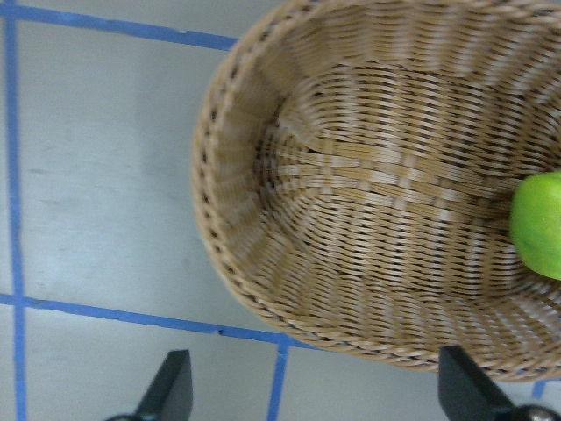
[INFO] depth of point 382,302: 0.324 m
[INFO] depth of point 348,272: 0.337 m
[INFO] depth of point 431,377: 0.371 m
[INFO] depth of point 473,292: 0.340 m
